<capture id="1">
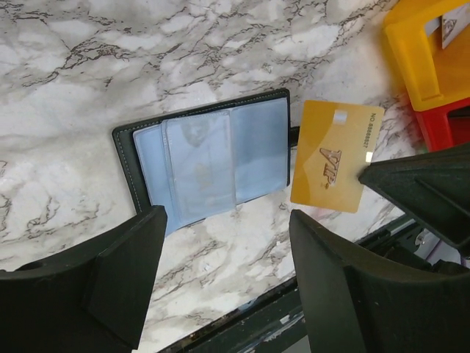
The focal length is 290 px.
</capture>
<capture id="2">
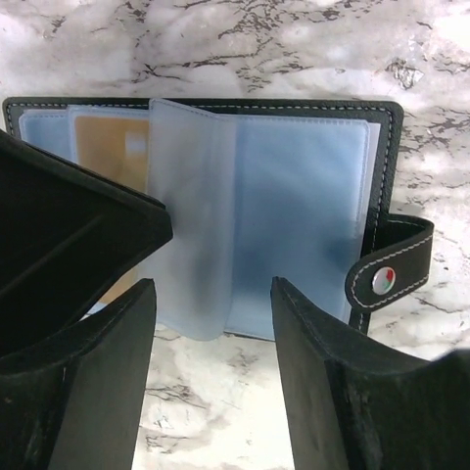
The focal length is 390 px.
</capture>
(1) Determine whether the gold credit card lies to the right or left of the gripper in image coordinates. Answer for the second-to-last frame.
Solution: right
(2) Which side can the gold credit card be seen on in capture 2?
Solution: left
